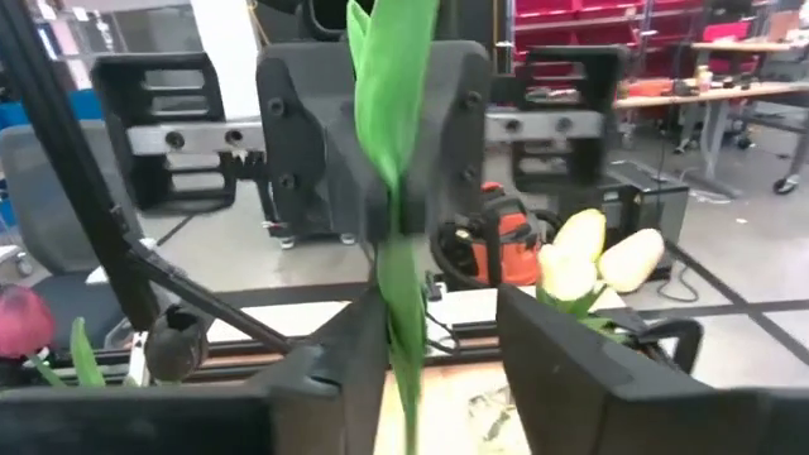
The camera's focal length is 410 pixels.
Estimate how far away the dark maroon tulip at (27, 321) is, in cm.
26.7
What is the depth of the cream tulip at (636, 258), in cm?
27.5
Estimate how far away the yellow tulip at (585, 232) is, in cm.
29.3
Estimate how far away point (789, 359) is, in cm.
164.0
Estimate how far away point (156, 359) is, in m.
0.23
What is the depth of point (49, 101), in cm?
45.1
